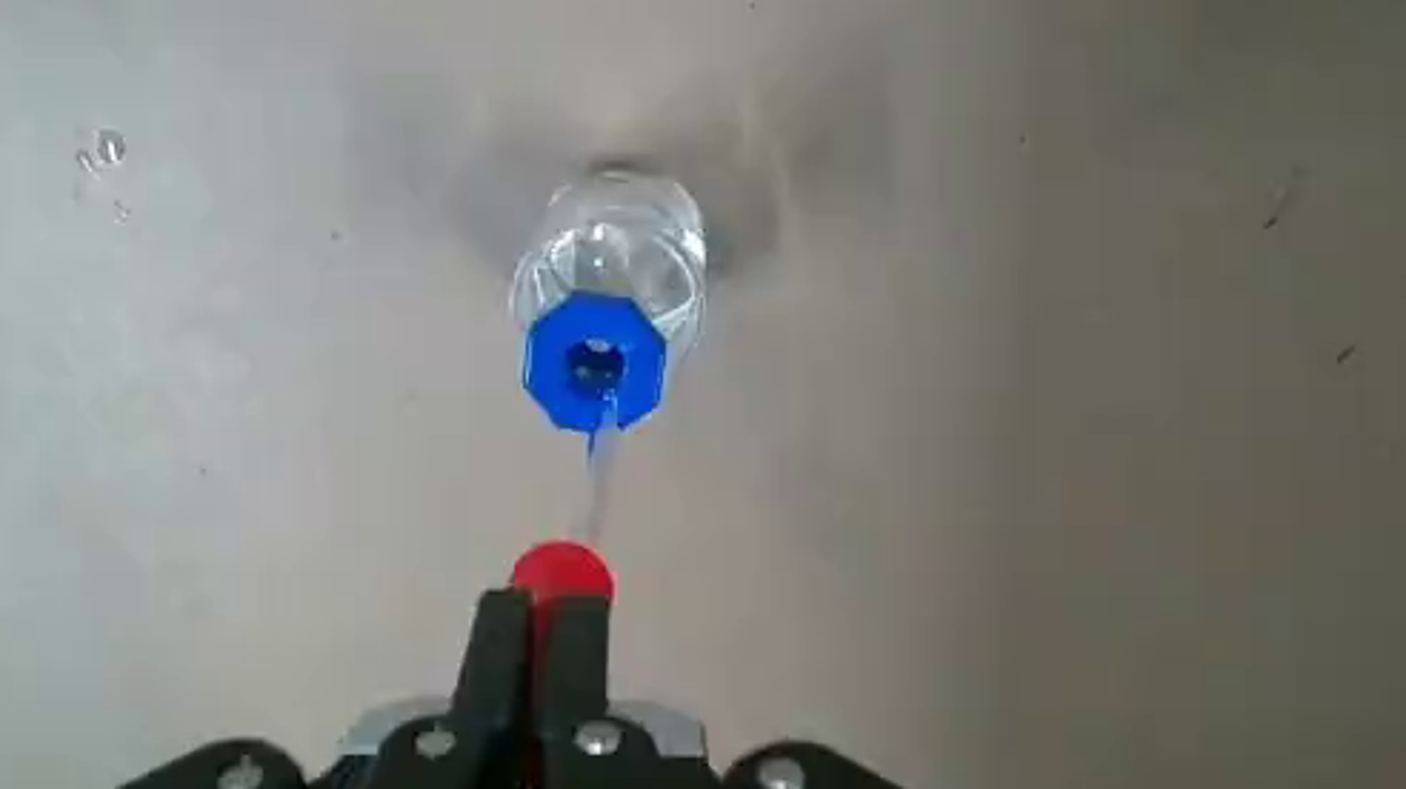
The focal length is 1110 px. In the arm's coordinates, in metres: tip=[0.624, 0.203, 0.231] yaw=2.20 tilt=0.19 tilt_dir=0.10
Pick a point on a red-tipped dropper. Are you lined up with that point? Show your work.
Red-tipped dropper: at (558, 573)
Spot straight below the gripper: (621, 350)
Offset right in the image: about 0.002 m
Offset up in the image: about 0.011 m (as if seen from straight overhead; perspective puts the point's pixel below the landing spot)
Image right, in the arm's axes = (cos(yaw), sin(yaw)) = (cos(2.20), sin(2.20)) = (-0.589, 0.808)
Image up, in the arm's axes = (-sin(yaw), cos(yaw)) = (-0.808, -0.589)
Move = offset right * image right + offset up * image up = 0.002 * (-0.589, 0.808) + 0.011 * (-0.808, -0.589) = (-0.010, -0.005) m
Target = tip + move = (0.624, 0.203) + (-0.010, -0.005) = (0.614, 0.198) m
Length of the move = sqrt((-0.010)^2 + (-0.005)^2) = 0.011 m
Lined up (within 0.02 m)? 0.011 < 0.02, so yes
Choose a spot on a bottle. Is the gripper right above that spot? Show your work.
Bottle: at (607, 307)
Spot straight below the gripper: (621, 350)
Offset right in the image: about -0.004 m
Offset up in the image: about 0.010 m
Image right, in the arm's axes = (cos(yaw), sin(yaw)) = (cos(2.20), sin(2.20)) = (-0.589, 0.808)
Image up, in the arm's axes = (-sin(yaw), cos(yaw)) = (-0.808, -0.589)
Move = offset right * image right + offset up * image up = -0.004 * (-0.589, 0.808) + 0.010 * (-0.808, -0.589) = (-0.006, -0.009) m
Target = tip + move = (0.624, 0.203) + (-0.006, -0.009) = (0.618, 0.194) m
Length of the move = sqrt((-0.006)^2 + (-0.009)^2) = 0.011 m
Lined up (within 0.02 m)? 0.011 < 0.02, so yes
